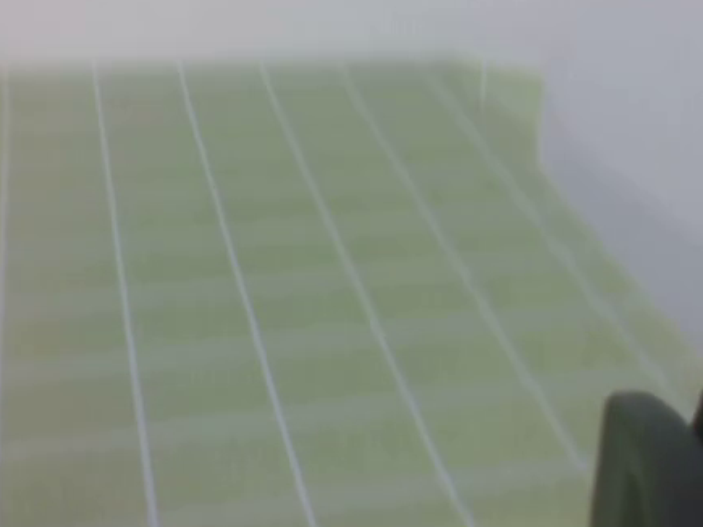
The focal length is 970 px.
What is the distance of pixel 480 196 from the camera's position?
0.514 metres

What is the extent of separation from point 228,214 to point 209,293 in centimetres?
6.4

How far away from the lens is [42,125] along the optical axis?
0.520m

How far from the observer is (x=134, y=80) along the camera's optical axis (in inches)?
22.11

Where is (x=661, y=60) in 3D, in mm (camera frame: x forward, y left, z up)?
(551, -171, 112)

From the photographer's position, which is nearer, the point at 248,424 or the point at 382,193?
the point at 248,424

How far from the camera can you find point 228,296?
0.416m

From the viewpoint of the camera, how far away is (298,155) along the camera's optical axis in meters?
0.525

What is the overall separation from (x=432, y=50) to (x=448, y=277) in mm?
194

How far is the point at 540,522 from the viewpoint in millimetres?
338

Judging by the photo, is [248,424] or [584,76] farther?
[584,76]

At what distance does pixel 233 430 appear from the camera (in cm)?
35.1

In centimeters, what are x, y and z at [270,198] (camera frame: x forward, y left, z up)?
(48.4, 4.0, 3.3)

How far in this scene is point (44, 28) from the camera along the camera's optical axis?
1.709ft

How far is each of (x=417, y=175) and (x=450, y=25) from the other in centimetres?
11.1

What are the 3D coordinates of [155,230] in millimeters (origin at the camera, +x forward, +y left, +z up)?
(450, 91, 16)

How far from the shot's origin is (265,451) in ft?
1.129

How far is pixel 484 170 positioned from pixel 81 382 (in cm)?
26.6

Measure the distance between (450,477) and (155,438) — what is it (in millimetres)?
105

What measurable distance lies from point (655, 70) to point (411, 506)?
1.079 feet
